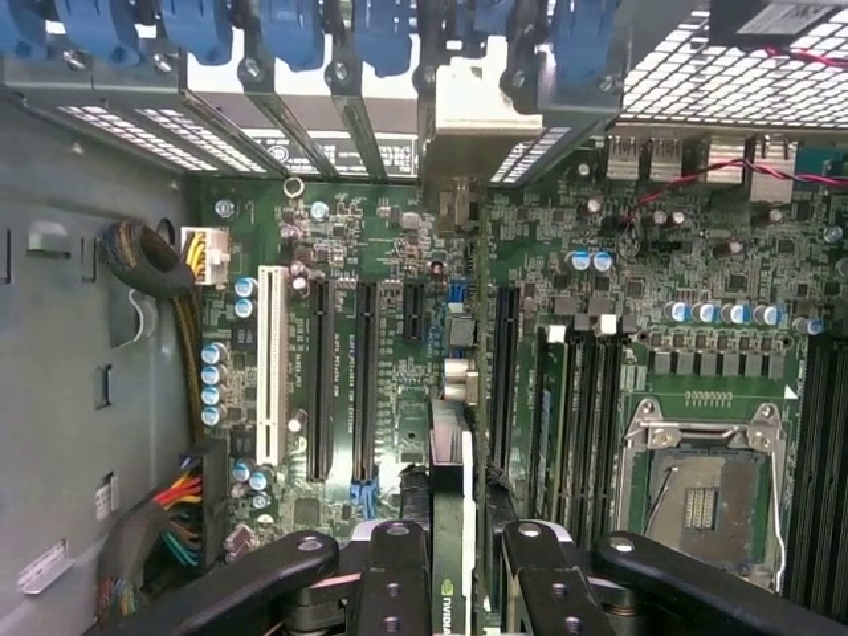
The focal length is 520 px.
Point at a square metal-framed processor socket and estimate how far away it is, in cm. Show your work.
Pixel: (696, 497)
Opposite edges: (618, 489), (783, 495)
Size in pixels = sqrt((783 - 618)^2 + (495 - 489)^2) = 165 px
Physical size: about 7.5 cm
Distance from the camera = focal length * physical size / size in pixels = 520 * 7.5 / 165 = 23.6 cm
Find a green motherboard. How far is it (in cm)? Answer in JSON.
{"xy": [399, 225], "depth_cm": 23.0}
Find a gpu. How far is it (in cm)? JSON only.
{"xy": [451, 492], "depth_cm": 12.6}
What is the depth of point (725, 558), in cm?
24.1
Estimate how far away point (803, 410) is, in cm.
23.8
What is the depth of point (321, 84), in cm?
12.1
